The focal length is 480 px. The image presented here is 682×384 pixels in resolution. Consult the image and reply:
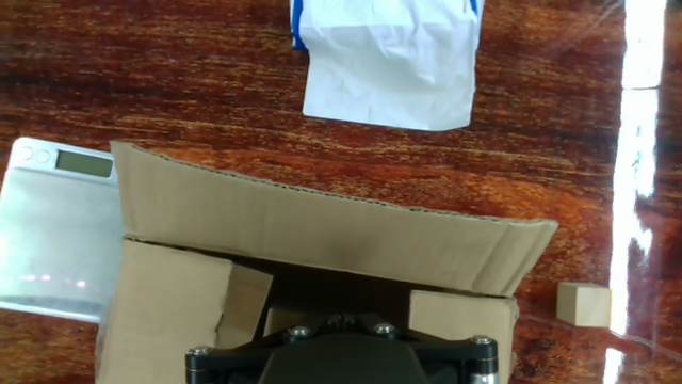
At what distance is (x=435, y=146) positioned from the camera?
40.5 cm

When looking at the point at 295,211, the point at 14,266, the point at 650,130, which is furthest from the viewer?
the point at 650,130

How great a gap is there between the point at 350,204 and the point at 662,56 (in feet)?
1.187

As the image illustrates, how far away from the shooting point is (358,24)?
1.152 ft

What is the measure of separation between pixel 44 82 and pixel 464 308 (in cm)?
35.7

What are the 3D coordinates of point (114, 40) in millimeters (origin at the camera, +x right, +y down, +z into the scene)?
(-184, -127, 386)

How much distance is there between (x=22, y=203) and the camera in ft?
1.183

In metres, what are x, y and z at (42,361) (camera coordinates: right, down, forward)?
(-0.233, 0.124, 0.370)

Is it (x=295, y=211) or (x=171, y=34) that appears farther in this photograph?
(x=171, y=34)

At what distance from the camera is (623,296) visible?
1.358 feet

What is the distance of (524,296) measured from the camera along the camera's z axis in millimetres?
406

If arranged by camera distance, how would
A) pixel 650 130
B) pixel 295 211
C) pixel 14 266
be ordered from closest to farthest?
pixel 295 211 < pixel 14 266 < pixel 650 130

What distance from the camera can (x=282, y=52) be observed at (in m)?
0.396

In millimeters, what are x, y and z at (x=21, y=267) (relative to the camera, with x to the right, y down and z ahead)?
(-241, 51, 359)

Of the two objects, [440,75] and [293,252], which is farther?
[440,75]

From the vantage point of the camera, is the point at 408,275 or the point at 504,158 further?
the point at 504,158

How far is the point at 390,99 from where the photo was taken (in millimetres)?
400

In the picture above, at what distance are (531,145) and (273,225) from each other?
0.266 meters

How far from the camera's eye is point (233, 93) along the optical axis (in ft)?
1.285

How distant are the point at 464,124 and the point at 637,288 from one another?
0.208 meters

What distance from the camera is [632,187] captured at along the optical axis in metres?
0.418

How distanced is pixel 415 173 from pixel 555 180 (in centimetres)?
12.2
